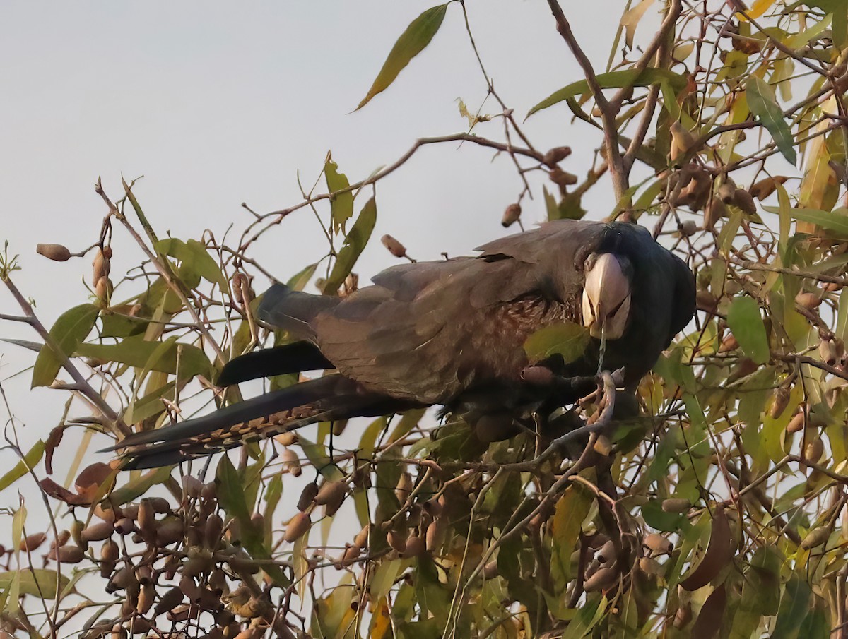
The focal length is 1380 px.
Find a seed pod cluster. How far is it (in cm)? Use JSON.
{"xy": [102, 274], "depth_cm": 91.9}
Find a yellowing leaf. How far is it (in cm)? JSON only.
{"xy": [406, 49], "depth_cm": 90.1}
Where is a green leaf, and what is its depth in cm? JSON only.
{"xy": [615, 84], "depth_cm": 92.1}
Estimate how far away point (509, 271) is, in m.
1.008
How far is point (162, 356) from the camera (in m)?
0.949
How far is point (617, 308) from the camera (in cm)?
91.7
